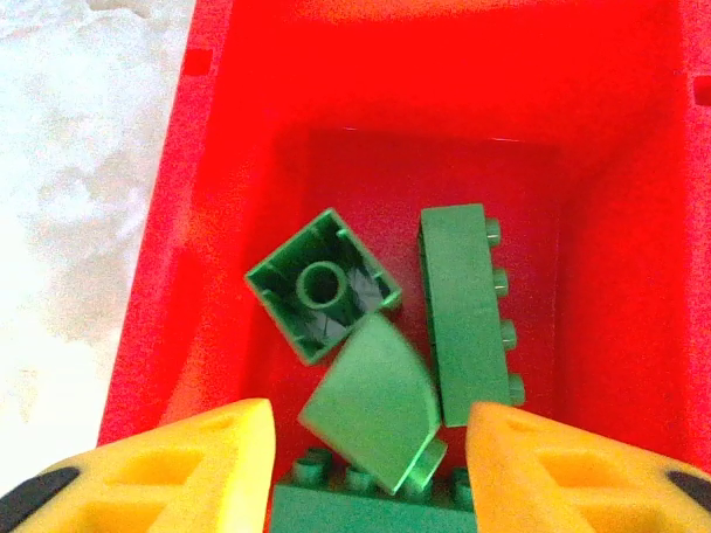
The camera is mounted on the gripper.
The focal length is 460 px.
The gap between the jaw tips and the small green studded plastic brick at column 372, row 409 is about one inch.
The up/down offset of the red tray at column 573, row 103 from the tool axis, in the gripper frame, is two inches up.
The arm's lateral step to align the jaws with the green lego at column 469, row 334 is one inch right.
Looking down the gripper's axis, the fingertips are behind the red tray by three inches.
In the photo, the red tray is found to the right of the gripper.
